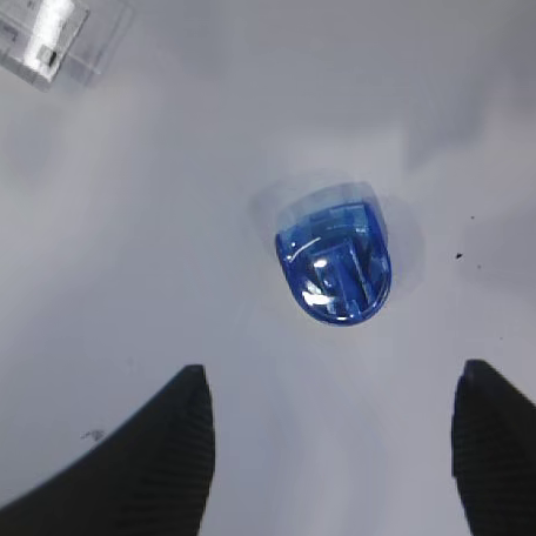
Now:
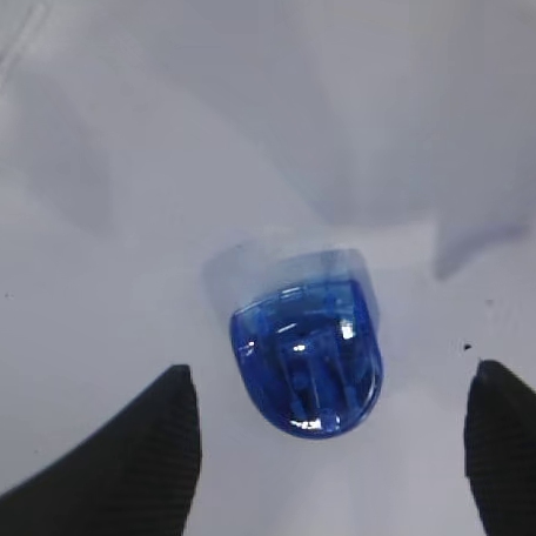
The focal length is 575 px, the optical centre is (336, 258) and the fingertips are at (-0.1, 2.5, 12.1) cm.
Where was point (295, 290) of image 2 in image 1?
[322, 213]
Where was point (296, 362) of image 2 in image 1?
[326, 266]
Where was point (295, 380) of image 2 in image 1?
[326, 279]
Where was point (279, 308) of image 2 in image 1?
[311, 227]
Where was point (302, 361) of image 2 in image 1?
[330, 265]
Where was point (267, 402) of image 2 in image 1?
[306, 297]
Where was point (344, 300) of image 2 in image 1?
[360, 219]
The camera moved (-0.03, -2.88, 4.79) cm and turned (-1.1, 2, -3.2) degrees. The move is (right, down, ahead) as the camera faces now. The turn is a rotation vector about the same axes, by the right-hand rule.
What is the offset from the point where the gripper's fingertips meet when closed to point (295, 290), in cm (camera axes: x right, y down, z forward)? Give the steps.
Same point in image 1: (322, 213)
Lens distortion: small
With the camera's turn undone = (322, 213) rotated by (1.1, -2, 3.2) degrees = (305, 201)
Shift in y = 201 - 290 = -89 px
Pixels from centre = 201 - 258 = -57 px
Depth = (focal length * move down - pixels from centre * move ahead) / shift = (575 * (-2.88) - (-57) * 4.79) / (-89) = (-1656 - (-273.03)) / (-89) = -1382.97 / (-89) = 15.5 cm
Right of the camera = (x - centre x) * depth / focal length = (295 - 336) * 15.5 / 575 = -1.1 cm
Down from the camera = (y - centre y) * depth / focal length = (290 - 258) * 15.5 / 575 = 0.9 cm
Offset = (right, down, depth) - fingertips = (-1.1, 0.9, 15.5) - (-0.1, 2.5, 12.1) = (-1.0, -1.6, 3.4) cm
Is that point where the fingertips would close? no
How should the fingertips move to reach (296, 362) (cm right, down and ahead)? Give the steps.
Same point in image 1: (326, 266)
Lens distortion: small
With the camera's turn undone = (326, 266) rotated by (1.1, -2, 3.2) degrees = (306, 254)
Shift in y = 254 - 362 = -108 px
Pixels from centre = 254 - 258 = -4 px
Depth = (focal length * move down - pixels from centre * move ahead) / shift = (575 * (-2.88) - (-4) * 4.79) / (-108) = (-1656 - (-19.16)) / (-108) = -1636.84 / (-108) = 15.2 cm
Right of the camera = (x - centre x) * depth / focal length = (296 - 336) * 15.2 / 575 = -1.1 cm
Down from the camera = (y - centre y) * depth / focal length = (362 - 258) * 15.2 / 575 = 2.7 cm
Offset = (right, down, depth) - fingertips = (-1.1, 2.7, 15.2) - (-0.1, 2.5, 12.1) = (-1.0, 0.2, 3.1) cm
Is that point where the fingertips would close? no
